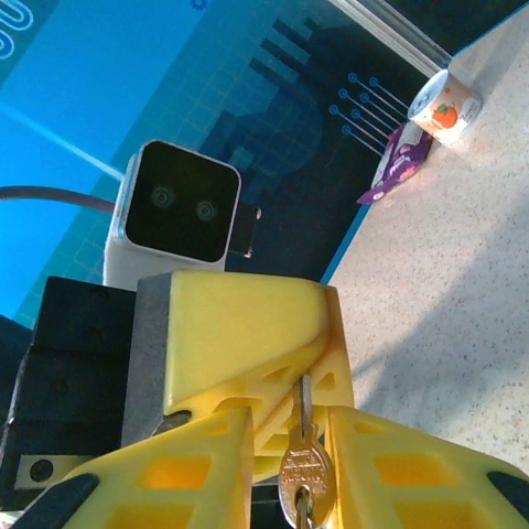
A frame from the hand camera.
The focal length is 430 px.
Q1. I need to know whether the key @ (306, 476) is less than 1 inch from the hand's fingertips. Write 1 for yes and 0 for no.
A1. 1

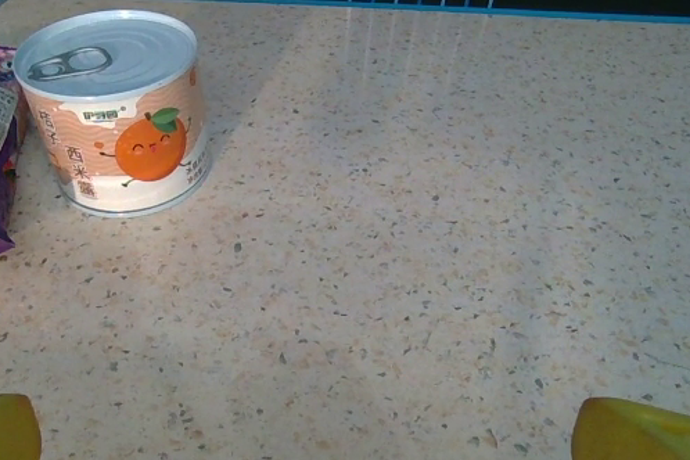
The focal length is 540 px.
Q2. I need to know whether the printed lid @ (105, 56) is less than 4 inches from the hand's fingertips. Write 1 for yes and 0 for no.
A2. 0

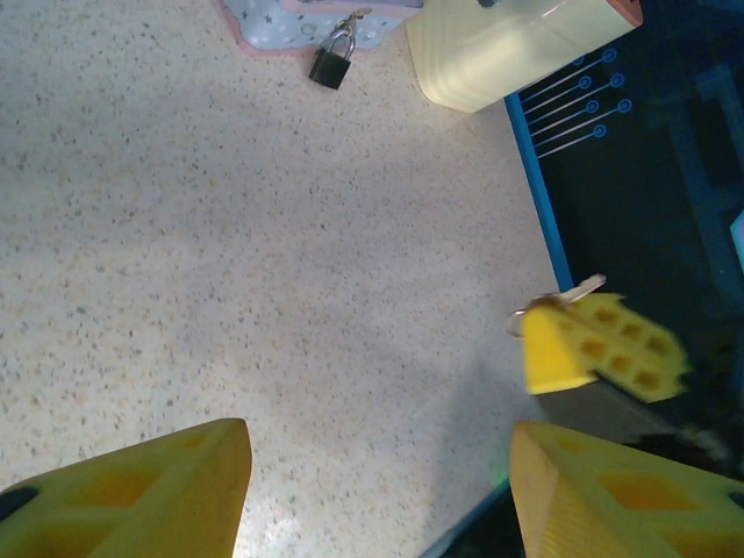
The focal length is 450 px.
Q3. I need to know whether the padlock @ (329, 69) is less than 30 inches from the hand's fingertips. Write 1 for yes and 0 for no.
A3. 1

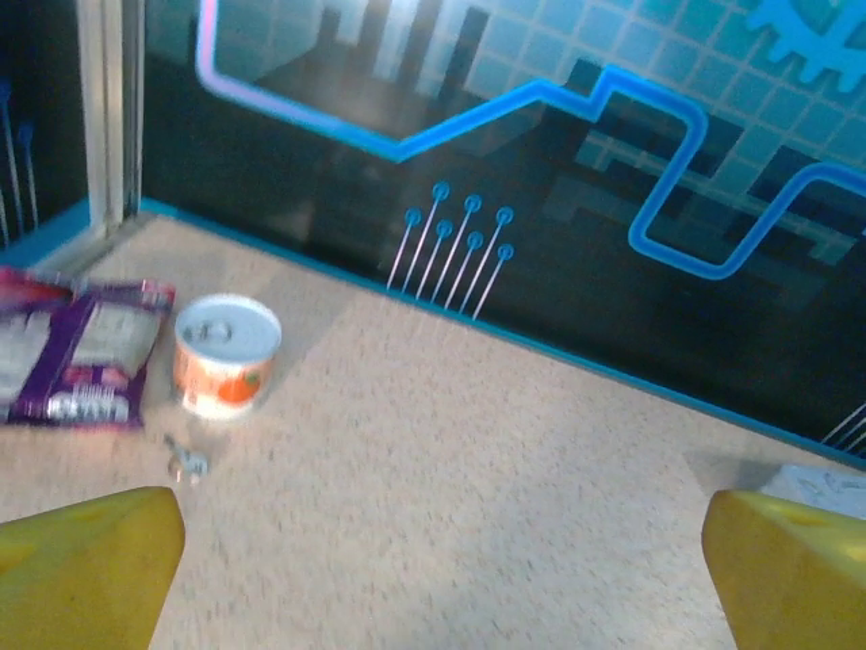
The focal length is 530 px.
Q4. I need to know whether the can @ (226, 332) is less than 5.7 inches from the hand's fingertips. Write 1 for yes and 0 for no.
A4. 0

